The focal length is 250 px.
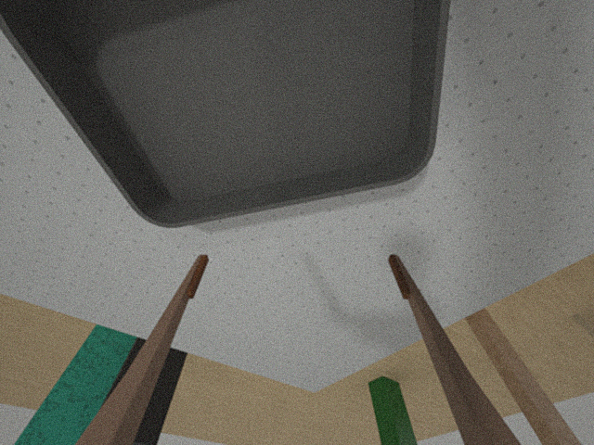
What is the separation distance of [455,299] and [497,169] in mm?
200

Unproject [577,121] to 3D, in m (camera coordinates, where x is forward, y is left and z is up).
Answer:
(0.210, -0.234, 0.084)

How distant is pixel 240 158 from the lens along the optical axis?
22.3 cm

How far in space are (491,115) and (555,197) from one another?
0.423ft

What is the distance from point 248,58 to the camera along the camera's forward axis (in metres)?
0.179

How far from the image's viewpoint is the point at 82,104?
0.174 metres

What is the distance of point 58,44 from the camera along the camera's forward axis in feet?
0.542

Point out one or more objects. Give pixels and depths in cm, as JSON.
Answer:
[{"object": "tray", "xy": [239, 95], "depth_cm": 19.3}]

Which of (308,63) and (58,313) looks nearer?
(308,63)

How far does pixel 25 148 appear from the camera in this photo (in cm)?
21.8

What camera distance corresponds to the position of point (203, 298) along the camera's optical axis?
0.344 metres

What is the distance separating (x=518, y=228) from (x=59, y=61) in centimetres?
42.9

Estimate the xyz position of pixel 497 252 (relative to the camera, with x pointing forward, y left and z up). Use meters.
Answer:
(0.298, -0.237, -0.036)

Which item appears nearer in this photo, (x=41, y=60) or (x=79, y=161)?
(x=41, y=60)

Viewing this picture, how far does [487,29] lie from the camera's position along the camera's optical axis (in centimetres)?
17.3

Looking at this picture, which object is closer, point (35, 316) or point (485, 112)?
point (485, 112)

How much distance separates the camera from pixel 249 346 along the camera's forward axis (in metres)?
0.420

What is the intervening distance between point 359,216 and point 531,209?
17.9 centimetres
